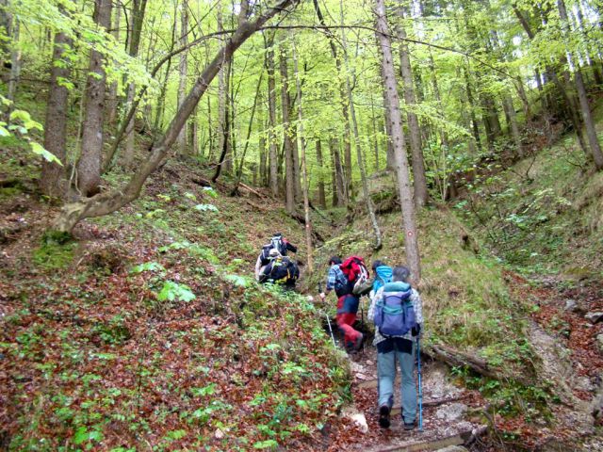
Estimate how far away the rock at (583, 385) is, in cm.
664.5
